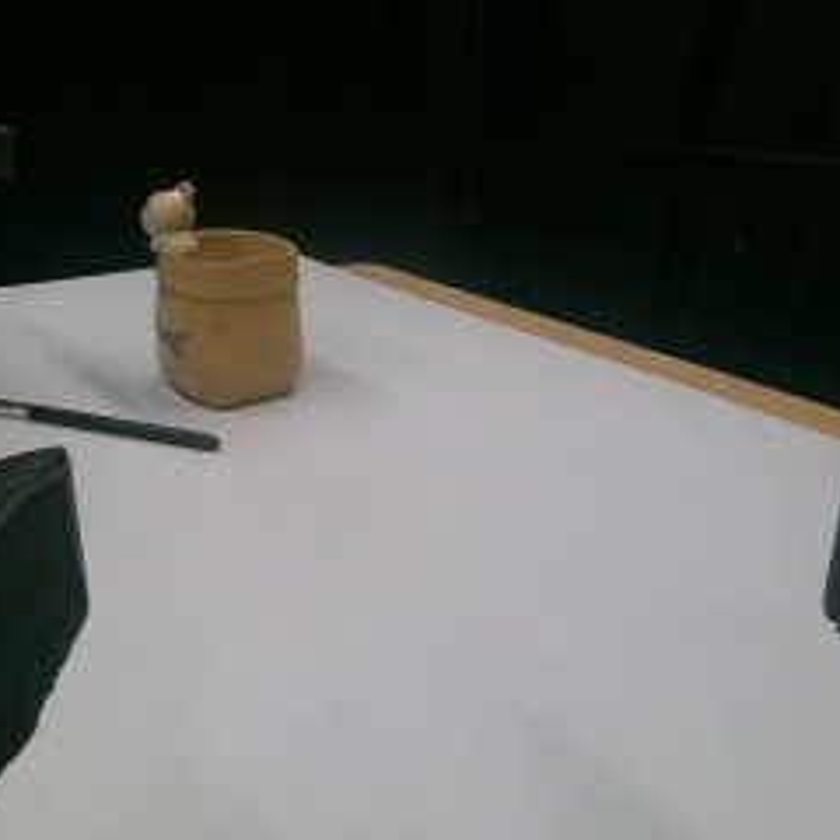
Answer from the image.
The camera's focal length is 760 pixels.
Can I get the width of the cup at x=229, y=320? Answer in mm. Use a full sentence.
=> Side to side, the width of the cup at x=229, y=320 is about 74 millimetres.
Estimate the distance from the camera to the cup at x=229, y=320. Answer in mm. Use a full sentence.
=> Along the camera's viewing axis, the cup at x=229, y=320 is 374 millimetres out.
